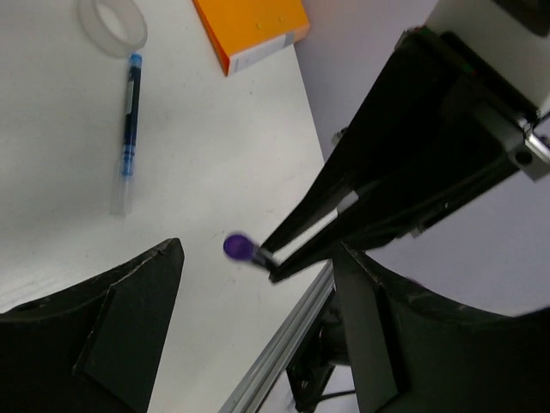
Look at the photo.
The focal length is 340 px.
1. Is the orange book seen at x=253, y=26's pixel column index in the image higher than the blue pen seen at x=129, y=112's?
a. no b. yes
b
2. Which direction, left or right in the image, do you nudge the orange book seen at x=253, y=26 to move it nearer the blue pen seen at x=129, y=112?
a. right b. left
b
